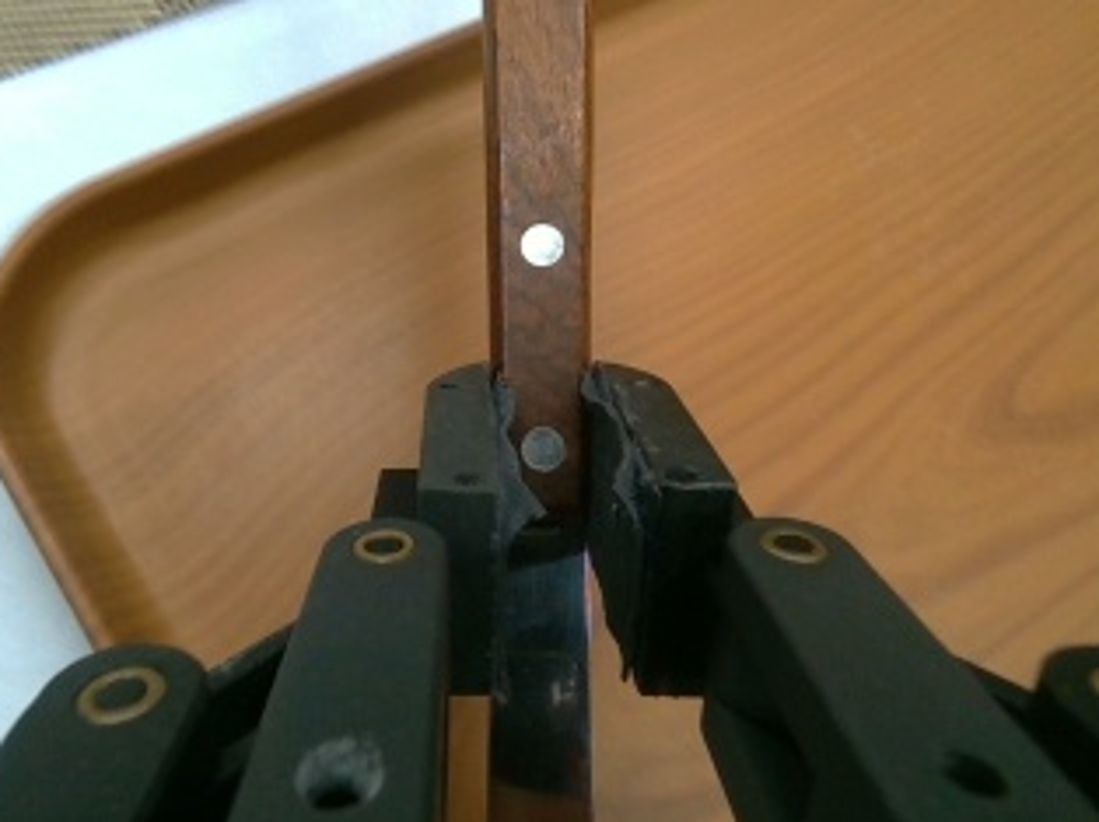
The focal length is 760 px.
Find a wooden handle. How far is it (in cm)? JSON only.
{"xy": [554, 271], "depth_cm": 9.5}
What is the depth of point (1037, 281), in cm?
17.4
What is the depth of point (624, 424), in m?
0.087
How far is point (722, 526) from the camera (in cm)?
7.6
